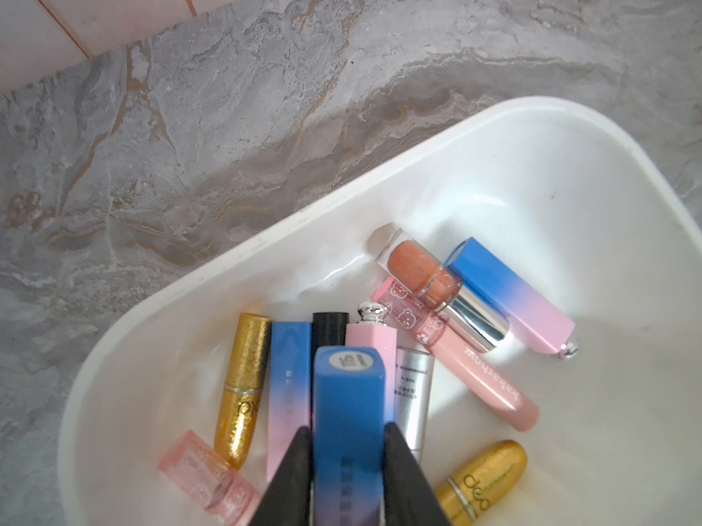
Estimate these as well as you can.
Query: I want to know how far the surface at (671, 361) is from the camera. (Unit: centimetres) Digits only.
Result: 13.6
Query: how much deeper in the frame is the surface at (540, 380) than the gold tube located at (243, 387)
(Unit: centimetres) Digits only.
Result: 2.4
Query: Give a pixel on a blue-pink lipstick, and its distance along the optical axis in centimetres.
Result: (346, 387), 7.4cm
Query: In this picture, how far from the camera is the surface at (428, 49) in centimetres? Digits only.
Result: 20.2
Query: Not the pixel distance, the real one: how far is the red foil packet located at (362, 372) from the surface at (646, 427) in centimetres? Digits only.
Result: Not visible
